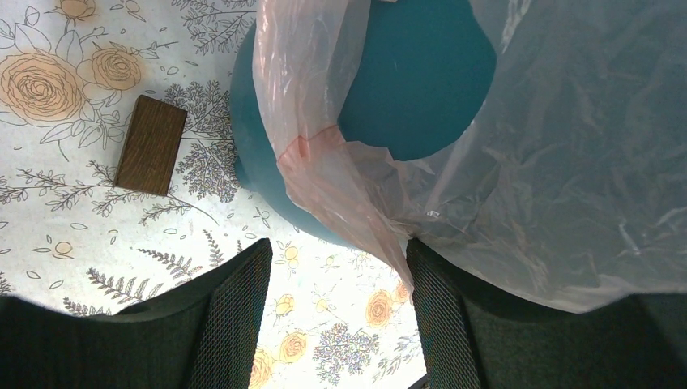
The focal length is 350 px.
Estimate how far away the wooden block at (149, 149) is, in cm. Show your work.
Actual size ≈ 5.9 cm
Edge pixels: (139, 191), (162, 102)
Size in pixels = √((162 − 139)² + (191 − 102)²) = 92 px
Depth = focal length × actual size ÷ size in pixels = 350 × 5.9 ÷ 92 = 22.4 cm
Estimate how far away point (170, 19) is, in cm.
24.0
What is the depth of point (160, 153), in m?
0.223
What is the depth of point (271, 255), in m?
0.151
